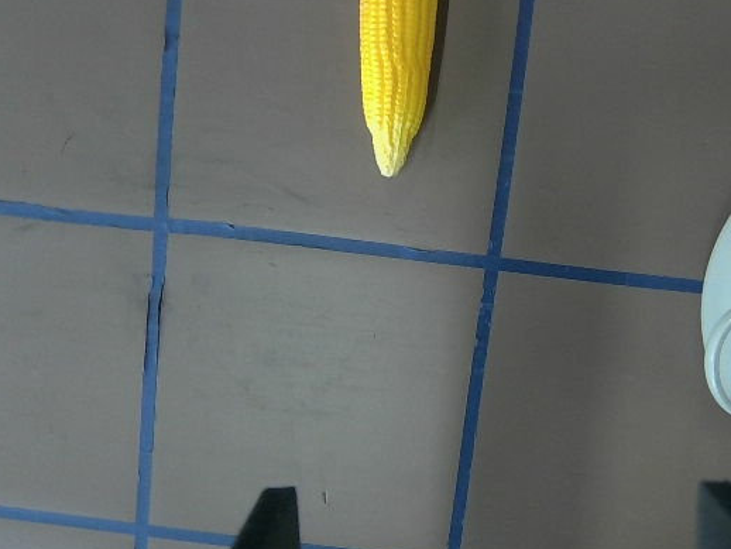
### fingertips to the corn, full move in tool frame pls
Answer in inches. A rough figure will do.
left: 2; up: 7; forward: 10

